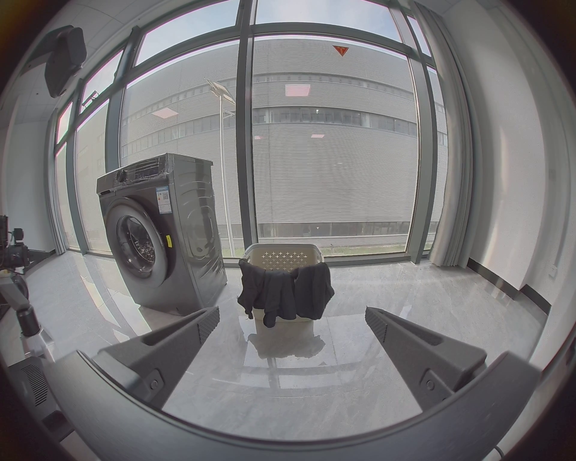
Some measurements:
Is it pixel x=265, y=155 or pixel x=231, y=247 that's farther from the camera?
pixel x=231, y=247
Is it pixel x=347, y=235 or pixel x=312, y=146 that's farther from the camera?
pixel x=347, y=235
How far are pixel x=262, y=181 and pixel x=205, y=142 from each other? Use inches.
21.7
